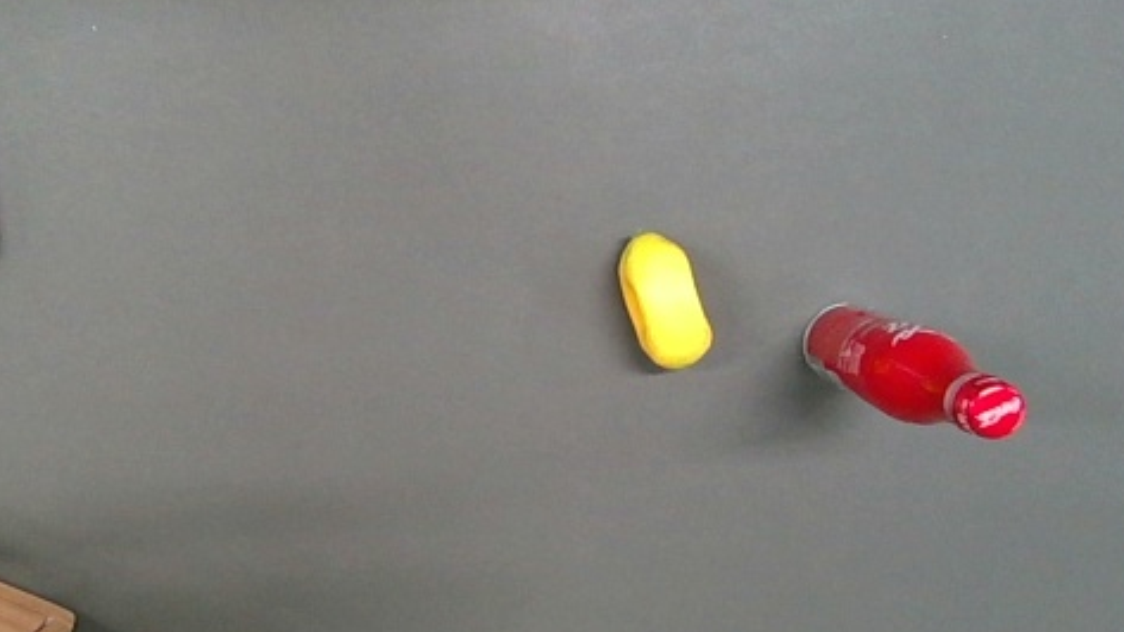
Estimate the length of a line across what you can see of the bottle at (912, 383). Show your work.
Real span ≈ 5.1 cm
Edges: (901, 421), (930, 328)
Apparent span = √((930 - 901)² + (421 - 328)²) = 97 px
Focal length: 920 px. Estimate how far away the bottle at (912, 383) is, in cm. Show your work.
Depth = focal length · real span / apparent span = 920 · 5.1 / 97 = 48.4 cm
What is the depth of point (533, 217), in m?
0.58
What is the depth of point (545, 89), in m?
0.57
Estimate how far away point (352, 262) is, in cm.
58.6
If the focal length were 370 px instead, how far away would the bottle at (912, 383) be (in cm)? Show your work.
Depth = focal length · real span / apparent span = 370 · 5.1 / 97 = 19.5 cm
